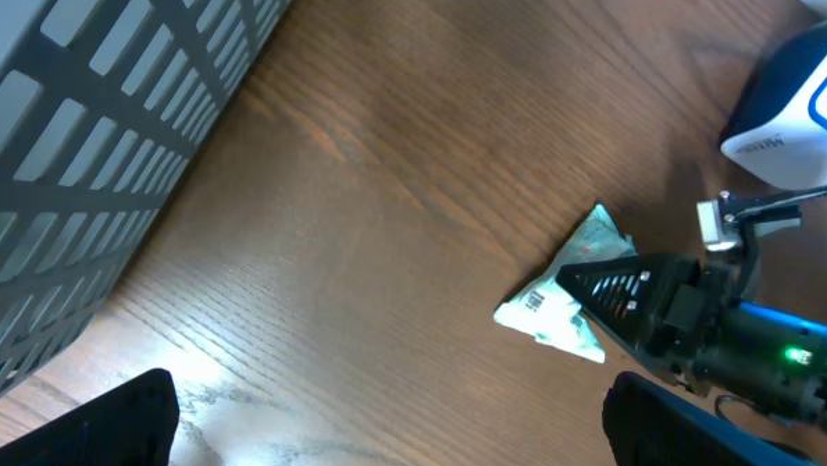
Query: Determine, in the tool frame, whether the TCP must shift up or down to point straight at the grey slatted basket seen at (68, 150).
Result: up
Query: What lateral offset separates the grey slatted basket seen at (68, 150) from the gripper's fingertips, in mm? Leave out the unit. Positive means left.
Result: +101
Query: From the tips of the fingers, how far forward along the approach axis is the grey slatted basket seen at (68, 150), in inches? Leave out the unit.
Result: 2.7
